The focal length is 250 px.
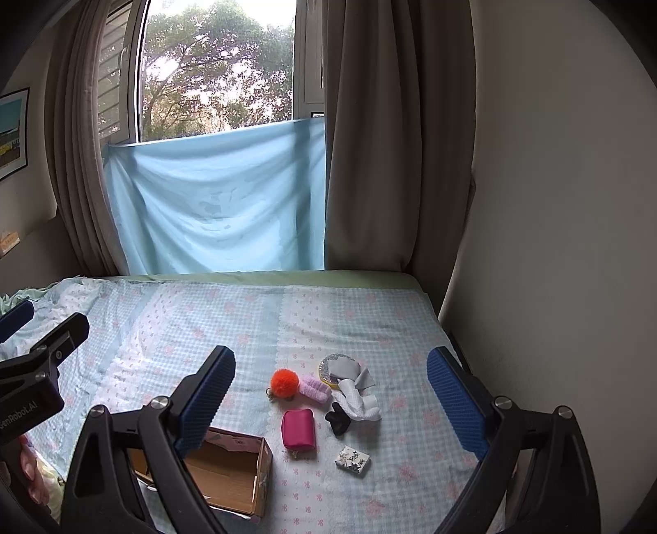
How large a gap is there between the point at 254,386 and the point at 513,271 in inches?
32.70

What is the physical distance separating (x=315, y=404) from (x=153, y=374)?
1.666 feet

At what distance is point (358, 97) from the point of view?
0.717m

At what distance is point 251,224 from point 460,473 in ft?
4.150

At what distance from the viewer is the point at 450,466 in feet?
1.325

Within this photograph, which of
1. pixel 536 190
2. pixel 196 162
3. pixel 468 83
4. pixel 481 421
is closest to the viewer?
pixel 481 421

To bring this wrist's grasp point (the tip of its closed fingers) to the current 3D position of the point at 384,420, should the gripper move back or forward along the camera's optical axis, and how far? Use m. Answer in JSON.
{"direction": "forward", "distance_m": 0.404}

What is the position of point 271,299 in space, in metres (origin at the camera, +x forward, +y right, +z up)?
(0.911, -0.210, -0.075)

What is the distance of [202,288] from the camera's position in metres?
0.959

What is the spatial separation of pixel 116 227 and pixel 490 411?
161.6 cm

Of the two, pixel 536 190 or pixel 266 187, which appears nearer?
pixel 536 190

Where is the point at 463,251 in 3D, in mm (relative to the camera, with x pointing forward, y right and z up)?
(956, 572, 117)

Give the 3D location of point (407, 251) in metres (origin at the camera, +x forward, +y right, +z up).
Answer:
(1.016, 0.328, 0.115)

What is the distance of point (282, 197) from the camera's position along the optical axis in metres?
1.128

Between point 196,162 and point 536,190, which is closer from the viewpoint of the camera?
point 536,190

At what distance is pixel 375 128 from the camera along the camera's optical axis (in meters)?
0.761

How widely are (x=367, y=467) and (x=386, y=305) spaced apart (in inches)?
22.04

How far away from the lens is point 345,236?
1.023 metres

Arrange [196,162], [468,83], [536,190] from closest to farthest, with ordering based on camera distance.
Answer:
[536,190]
[468,83]
[196,162]

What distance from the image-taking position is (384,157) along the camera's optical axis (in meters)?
0.795

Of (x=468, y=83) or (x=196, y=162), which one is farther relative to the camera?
(x=196, y=162)

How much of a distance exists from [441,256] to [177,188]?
1.300 metres

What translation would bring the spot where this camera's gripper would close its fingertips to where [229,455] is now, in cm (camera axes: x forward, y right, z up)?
(30.4, -22.5, -36.2)

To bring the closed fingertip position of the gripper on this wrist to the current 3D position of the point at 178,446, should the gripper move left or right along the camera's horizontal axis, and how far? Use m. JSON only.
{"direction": "left", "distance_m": 0.050}

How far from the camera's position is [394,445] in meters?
0.474

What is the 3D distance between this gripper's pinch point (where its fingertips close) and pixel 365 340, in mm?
649

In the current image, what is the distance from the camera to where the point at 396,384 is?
618 mm
